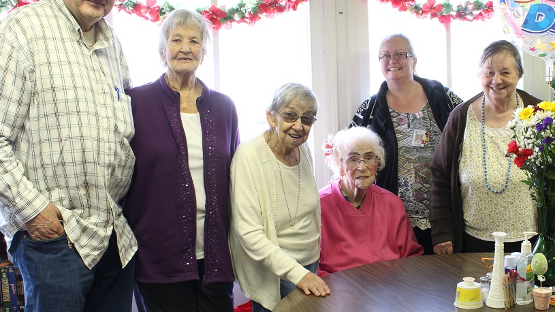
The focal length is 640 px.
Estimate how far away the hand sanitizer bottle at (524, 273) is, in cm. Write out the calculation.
Edge pixels: (526, 231), (524, 305)
Actual size ≈ 22.7 cm
Size in the image = √((526 - 524)² + (305 - 231)²) = 74 px
Distance from the camera = focal length · actual size / size in the image = 640 · 22.7 / 74 = 196.3 cm
